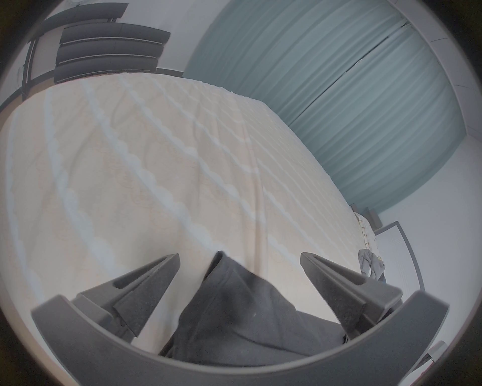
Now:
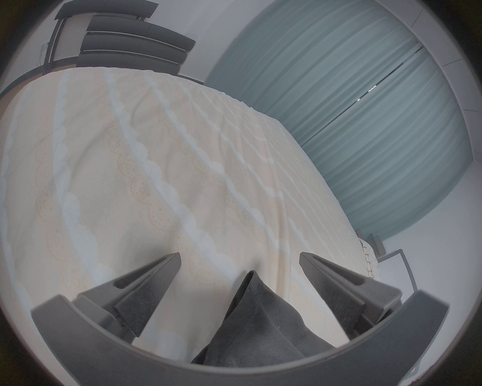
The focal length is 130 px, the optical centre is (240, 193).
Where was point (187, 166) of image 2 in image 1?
[163, 153]
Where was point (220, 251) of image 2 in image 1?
[194, 221]
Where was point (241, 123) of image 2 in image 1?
[217, 108]
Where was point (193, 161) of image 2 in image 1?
[169, 149]
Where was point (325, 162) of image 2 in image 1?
[315, 139]
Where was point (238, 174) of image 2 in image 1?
[212, 155]
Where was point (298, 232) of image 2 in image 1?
[278, 204]
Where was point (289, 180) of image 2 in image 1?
[270, 158]
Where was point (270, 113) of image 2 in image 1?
[254, 95]
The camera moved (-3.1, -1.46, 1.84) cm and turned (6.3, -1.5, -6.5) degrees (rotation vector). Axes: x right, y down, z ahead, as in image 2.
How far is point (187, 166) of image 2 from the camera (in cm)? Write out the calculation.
Same point in image 1: (163, 153)
Lens distortion: too large to triangulate
Depth ~ 14.2 cm
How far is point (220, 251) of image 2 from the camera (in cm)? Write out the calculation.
Same point in image 1: (194, 221)
Lens distortion: small
Corrected for the turn = (194, 221) rotated by (-6.3, 1.5, 6.5) degrees = (193, 231)
Disparity in x = 193 - 220 = -27 px
Pixels from centre = 193 - 240 = -47 px
Depth = (focal length * move right - pixels from centre * move ahead) / disparity = (130 * (-3.1) - (-47) * 1.84) / (-27) = (-403 - (-86.48)) / (-27) = -316.52 / (-27) = 11.7 cm
